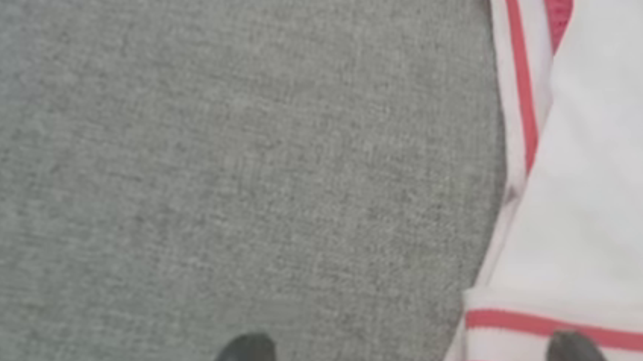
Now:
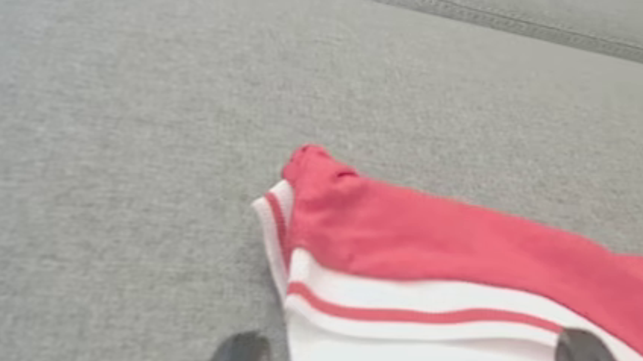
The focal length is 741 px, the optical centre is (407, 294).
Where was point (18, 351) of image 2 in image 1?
out of view
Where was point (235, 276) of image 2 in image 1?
out of view
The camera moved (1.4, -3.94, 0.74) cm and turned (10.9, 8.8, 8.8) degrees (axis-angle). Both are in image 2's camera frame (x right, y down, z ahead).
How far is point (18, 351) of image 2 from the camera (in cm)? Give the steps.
Same point in image 1: out of view, so can't triangulate
Depth ≈ 15.8 cm
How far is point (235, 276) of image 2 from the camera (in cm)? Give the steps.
Same point in image 1: out of view, so can't triangulate
Depth ≈ 19.2 cm
